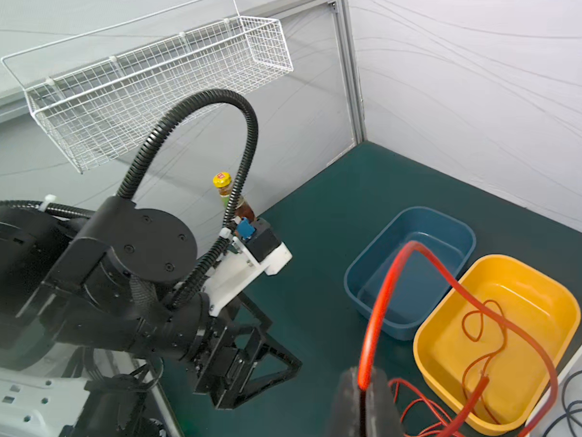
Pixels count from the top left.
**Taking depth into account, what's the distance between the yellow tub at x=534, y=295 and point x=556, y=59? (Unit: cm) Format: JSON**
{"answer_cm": 37.1}

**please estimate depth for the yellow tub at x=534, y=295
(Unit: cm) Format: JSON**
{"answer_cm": 48.9}

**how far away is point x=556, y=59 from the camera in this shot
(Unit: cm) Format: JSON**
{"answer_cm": 45.3}

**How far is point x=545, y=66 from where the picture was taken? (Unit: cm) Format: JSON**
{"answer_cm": 47.1}

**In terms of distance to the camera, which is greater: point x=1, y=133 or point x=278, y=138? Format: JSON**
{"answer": "point x=278, y=138"}

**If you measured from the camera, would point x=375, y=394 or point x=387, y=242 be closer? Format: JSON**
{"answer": "point x=375, y=394"}

